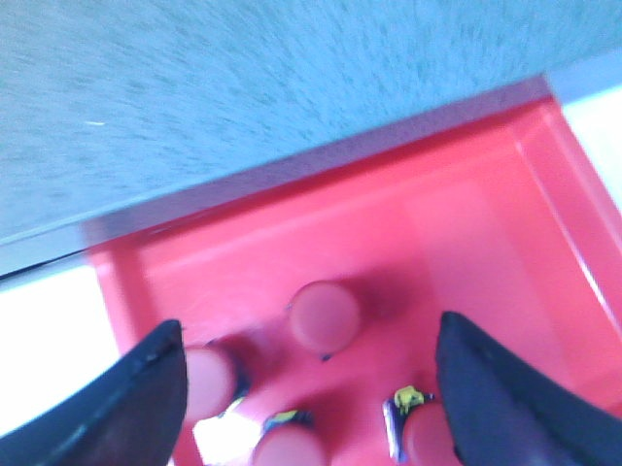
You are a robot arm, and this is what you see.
Input: From the camera, how far is the red tray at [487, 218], in mm? A rough figure will do.
Output: 336 millimeters
Input: how much to nudge the hand left or right for the red tray
I need it in mm. A rough figure will do.
Output: 121 millimeters right
